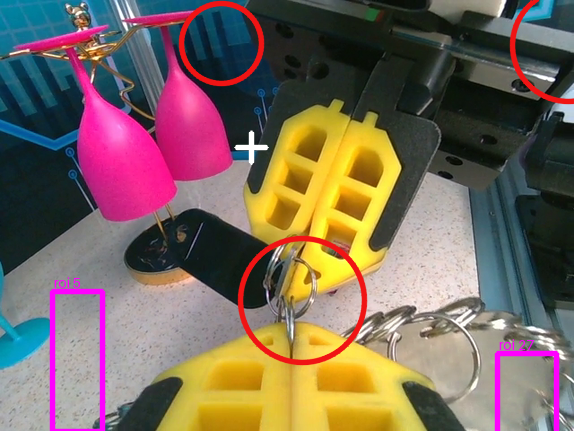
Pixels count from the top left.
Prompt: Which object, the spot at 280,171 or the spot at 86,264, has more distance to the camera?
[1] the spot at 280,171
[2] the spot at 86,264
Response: [2]

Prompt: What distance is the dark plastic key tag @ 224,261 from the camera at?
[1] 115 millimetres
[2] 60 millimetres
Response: [1]

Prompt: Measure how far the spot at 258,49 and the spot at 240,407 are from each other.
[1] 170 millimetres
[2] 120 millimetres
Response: [2]

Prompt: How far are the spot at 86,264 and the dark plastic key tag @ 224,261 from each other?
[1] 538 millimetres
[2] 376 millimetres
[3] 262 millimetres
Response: [1]

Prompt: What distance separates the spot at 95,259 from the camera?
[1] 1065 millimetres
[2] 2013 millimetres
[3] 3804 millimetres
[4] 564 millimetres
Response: [4]

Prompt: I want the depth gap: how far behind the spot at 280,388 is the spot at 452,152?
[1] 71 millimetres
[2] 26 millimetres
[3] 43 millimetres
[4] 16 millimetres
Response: [1]

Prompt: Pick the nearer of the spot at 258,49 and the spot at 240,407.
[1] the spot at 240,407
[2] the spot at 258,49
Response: [1]

